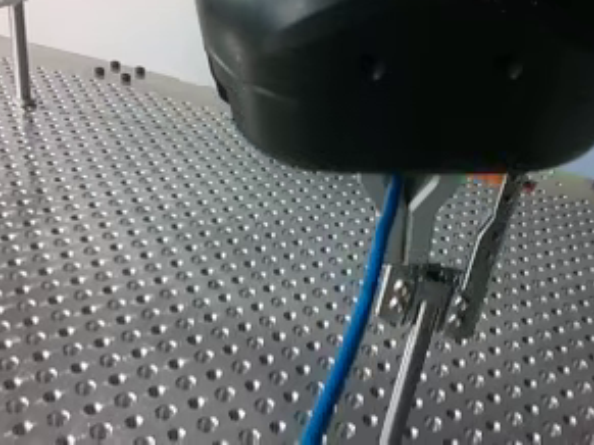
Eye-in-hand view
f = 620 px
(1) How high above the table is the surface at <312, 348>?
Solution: around 0.0 cm
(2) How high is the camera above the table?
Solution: around 22.5 cm
